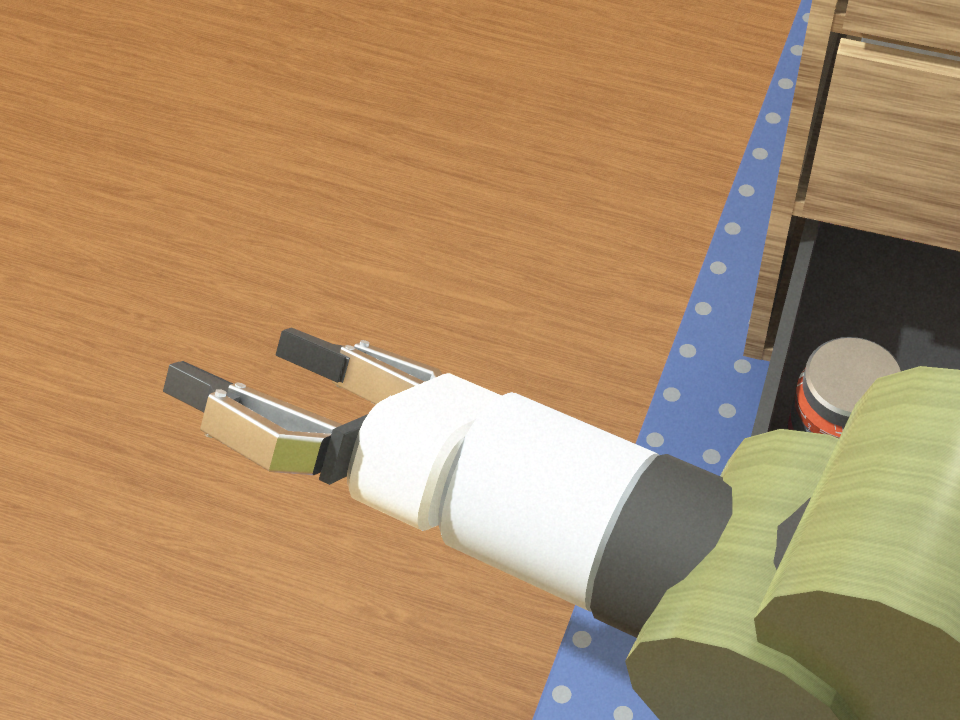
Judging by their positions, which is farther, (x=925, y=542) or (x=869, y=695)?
(x=869, y=695)

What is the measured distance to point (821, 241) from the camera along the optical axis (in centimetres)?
115.1

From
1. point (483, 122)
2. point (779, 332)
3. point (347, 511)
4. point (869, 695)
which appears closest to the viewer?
point (869, 695)

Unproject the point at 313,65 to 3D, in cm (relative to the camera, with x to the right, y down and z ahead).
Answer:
(-24.4, -43.1, 249.7)

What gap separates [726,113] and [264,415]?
1.822 meters

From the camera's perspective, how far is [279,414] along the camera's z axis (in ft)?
2.299

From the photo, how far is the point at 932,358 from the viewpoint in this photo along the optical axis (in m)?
1.094

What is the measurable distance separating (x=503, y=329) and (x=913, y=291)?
111.7 centimetres

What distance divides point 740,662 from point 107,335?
170.2 centimetres

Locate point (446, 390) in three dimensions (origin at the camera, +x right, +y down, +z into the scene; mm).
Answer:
(-14, 13, 733)

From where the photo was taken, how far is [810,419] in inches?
38.11

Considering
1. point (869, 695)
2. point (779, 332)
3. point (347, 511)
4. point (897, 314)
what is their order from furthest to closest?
point (347, 511), point (897, 314), point (779, 332), point (869, 695)

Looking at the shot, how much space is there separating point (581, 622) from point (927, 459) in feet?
1.443

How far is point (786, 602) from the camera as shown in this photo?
0.588 metres

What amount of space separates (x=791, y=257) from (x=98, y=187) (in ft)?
4.700

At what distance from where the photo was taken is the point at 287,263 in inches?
89.81

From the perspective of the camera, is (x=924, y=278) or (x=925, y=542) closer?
(x=925, y=542)

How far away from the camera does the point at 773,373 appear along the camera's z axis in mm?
962

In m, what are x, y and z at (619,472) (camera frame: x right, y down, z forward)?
(0.055, 0.045, 0.679)

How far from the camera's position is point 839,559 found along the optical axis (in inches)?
22.72

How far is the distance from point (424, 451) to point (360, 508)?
1387 mm

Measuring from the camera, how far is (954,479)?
1.922 feet
